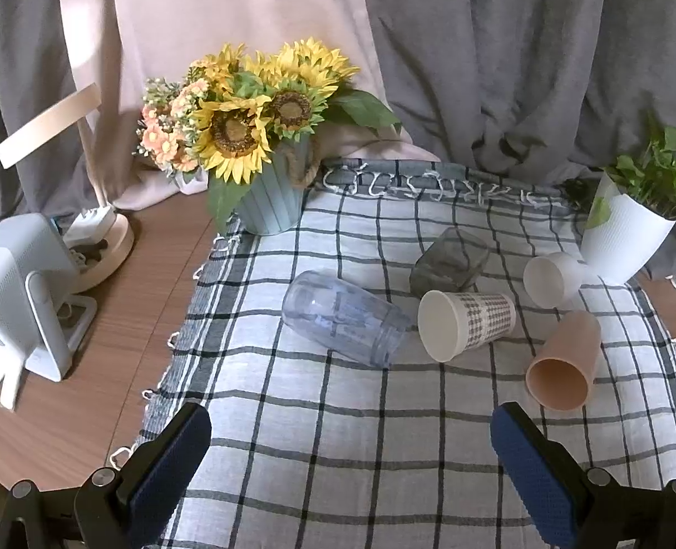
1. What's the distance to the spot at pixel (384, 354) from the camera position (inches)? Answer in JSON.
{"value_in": 13.2}
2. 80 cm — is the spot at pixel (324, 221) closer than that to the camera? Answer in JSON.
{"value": true}
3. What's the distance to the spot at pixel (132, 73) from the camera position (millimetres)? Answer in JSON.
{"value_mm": 454}
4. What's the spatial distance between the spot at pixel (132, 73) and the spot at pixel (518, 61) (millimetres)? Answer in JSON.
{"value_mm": 636}
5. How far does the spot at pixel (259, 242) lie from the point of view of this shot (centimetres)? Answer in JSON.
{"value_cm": 50.3}
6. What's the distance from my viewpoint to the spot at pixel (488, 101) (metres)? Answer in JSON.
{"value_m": 0.455}
